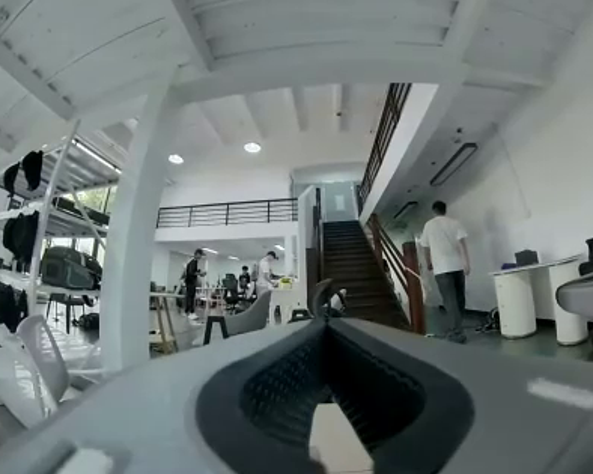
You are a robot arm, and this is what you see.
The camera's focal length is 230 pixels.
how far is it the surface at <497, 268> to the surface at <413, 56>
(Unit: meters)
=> 2.98 metres
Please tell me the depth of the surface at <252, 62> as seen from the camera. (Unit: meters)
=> 1.45 metres
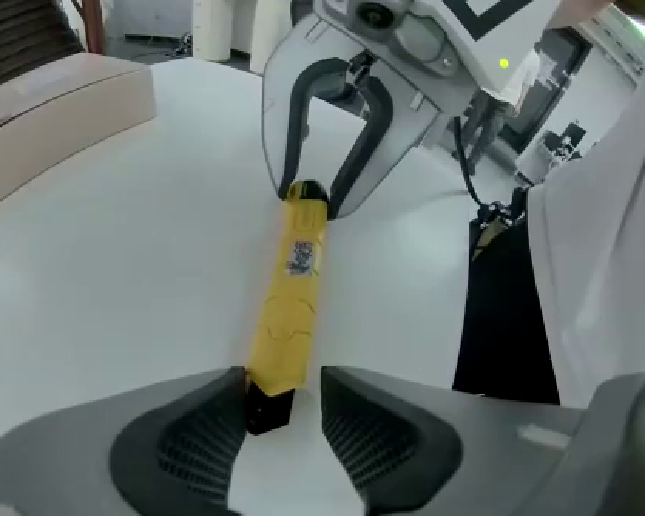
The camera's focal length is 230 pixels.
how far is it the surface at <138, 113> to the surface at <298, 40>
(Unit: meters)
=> 0.20 metres
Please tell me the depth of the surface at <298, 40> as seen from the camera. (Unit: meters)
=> 0.10 metres
